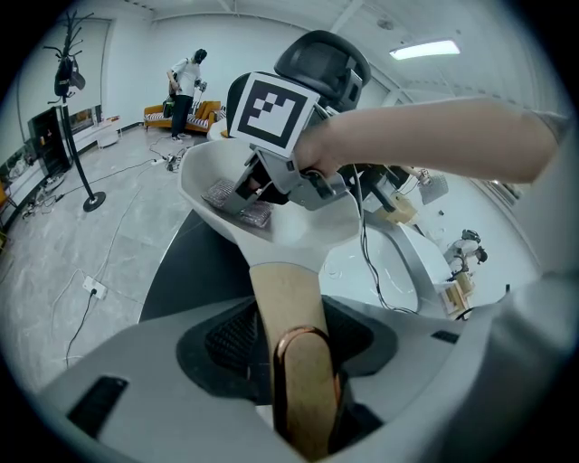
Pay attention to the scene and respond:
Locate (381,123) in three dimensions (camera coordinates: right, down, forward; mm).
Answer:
(84, -97, 90)

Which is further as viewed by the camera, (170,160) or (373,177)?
(170,160)

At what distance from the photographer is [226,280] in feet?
0.555

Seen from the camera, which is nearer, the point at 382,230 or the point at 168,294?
the point at 168,294

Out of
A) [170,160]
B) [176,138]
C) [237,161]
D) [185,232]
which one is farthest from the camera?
[176,138]

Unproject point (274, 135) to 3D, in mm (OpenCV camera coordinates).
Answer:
(-13, -86, 107)

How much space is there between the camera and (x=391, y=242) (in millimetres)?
426

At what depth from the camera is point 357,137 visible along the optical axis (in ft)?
0.345

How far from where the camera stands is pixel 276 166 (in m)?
0.128

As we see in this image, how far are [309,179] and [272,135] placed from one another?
66 mm

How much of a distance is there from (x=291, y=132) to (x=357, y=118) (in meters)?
0.065

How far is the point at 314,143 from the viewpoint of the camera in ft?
0.404

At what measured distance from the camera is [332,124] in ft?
0.355

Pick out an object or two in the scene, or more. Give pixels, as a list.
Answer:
- orange sofa (156, 118)
- person (187, 78)

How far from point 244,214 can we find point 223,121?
2.994 metres

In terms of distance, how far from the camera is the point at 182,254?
16.7 cm

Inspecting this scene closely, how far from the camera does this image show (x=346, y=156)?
0.415ft

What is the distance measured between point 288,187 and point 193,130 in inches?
136.70
